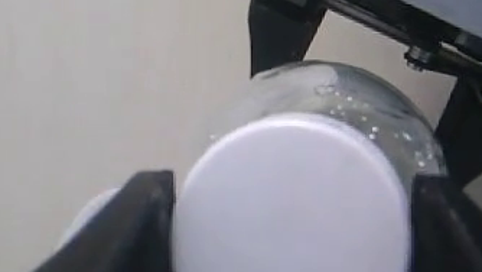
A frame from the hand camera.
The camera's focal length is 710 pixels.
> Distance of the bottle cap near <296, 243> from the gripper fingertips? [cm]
Around 1.3 cm to the bottle cap near <296, 243>.
